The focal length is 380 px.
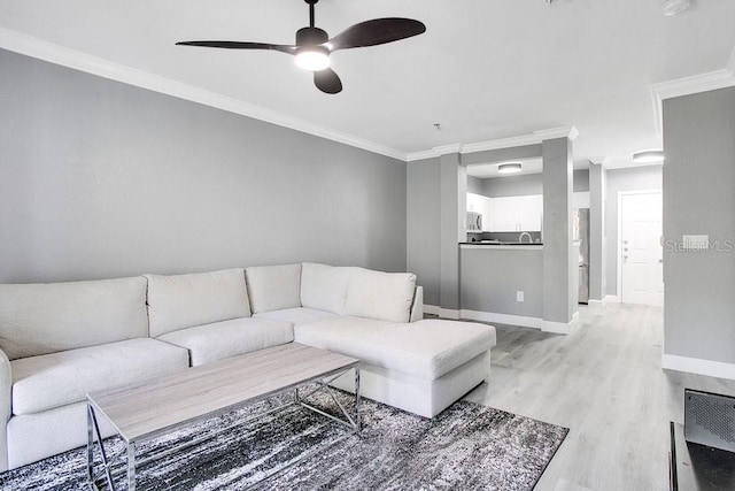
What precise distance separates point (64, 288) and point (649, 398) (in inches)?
169

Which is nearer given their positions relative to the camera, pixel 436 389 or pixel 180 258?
pixel 436 389

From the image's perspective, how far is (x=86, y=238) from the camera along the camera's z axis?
2906mm

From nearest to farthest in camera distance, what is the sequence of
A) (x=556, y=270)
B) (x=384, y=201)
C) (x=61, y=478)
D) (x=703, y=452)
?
(x=703, y=452) < (x=61, y=478) < (x=556, y=270) < (x=384, y=201)

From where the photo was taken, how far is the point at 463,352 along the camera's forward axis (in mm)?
2664

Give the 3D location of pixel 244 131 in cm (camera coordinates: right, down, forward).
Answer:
(-129, -118, 396)

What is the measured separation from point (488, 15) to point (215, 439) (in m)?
3.05

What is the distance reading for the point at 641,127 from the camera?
4664 mm

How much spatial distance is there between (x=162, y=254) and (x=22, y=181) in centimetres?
106

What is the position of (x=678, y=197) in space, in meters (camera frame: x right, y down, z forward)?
(2.84, -0.44, 3.48)

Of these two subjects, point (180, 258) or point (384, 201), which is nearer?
point (180, 258)

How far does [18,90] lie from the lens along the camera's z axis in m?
2.61

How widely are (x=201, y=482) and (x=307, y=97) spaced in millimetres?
3218

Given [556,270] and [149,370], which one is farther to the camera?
[556,270]

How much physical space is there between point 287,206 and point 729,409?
3912mm

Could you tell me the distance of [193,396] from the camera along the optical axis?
1.86 meters

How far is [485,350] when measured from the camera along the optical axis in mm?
2977

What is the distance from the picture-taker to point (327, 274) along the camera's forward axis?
4004 mm

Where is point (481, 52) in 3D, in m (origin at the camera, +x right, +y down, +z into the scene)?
(0.84, -1.42, 2.80)

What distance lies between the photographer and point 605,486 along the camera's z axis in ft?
6.02

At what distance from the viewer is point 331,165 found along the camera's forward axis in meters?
4.96

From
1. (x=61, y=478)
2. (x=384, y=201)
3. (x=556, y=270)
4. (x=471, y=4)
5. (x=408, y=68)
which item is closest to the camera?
(x=61, y=478)

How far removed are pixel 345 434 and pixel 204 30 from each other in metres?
2.75
